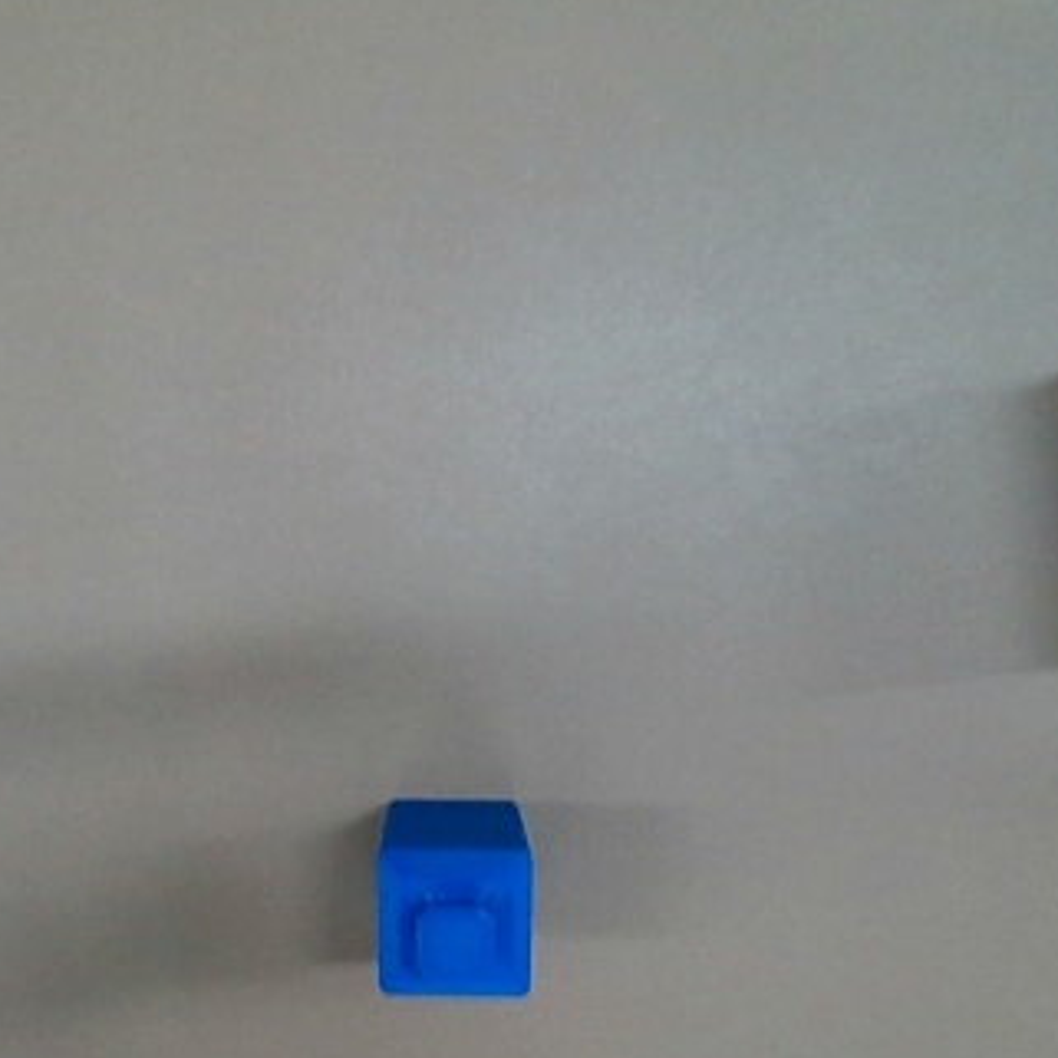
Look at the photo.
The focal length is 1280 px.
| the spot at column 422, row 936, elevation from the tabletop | 0.072 m |
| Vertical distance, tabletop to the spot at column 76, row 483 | 0.000 m |
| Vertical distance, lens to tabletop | 0.426 m |
